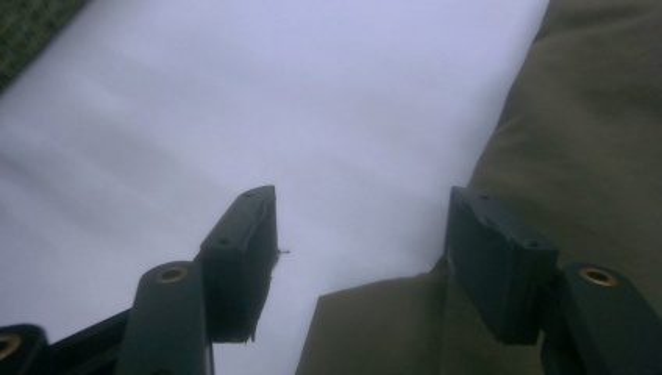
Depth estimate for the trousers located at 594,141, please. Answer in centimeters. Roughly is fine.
16 centimeters from the camera.

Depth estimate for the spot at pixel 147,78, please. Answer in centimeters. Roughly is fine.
23 centimeters from the camera.

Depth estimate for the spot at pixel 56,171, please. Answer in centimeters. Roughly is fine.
21 centimeters from the camera.

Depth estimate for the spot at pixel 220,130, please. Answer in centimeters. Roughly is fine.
21 centimeters from the camera.

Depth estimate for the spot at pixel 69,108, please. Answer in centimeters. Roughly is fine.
23 centimeters from the camera.

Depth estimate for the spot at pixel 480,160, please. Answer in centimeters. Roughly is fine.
17 centimeters from the camera.

